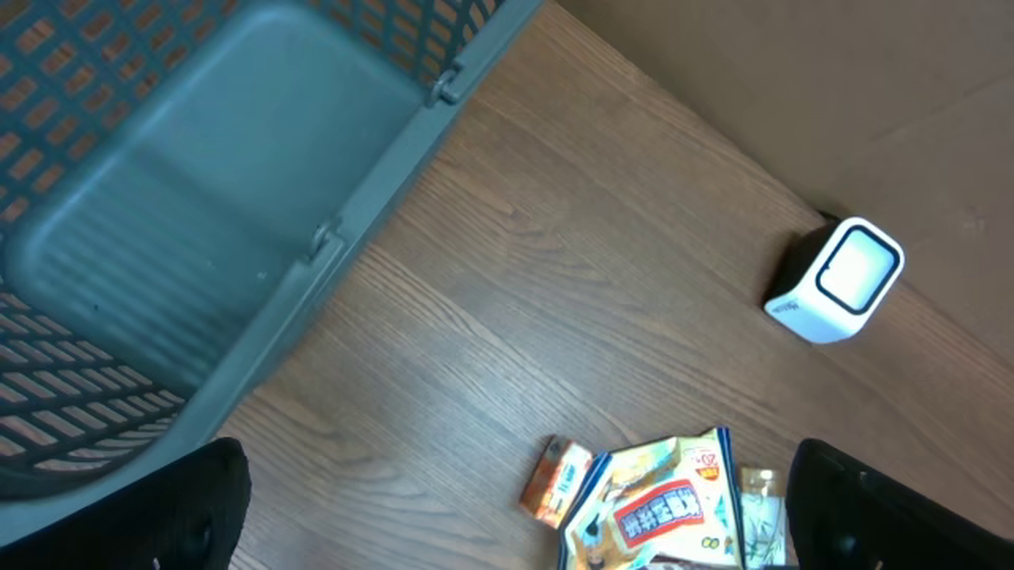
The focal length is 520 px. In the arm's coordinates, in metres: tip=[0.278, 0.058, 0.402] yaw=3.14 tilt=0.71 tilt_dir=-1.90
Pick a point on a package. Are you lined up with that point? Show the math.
Package: at (561, 469)
Where the gripper would land if lowered vertically: (390, 411)
Gap right in the picture ~ 0.156 m
Gap up in the picture ~ -0.052 m
Picture right, in the arm's axes = (cos(yaw), sin(yaw)) = (cos(3.14), sin(3.14)) = (-1.000, 0.002)
Picture up, in the arm's axes = (-sin(yaw), cos(yaw)) = (-0.002, -1.000)
Move = gap right * picture right + gap up * picture up = 0.156 * (-1.000, 0.002) + (-0.052) * (-0.002, -1.000) = (-0.156, 0.052) m
Goal = tip + move = (0.278, 0.058) + (-0.156, 0.052) = (0.122, 0.110) m
Distance to move = sqrt((-0.156)**2 + 0.052**2) = 0.164 m
Lined up (within 0.02 m)? 0.164 >= 0.02, so no
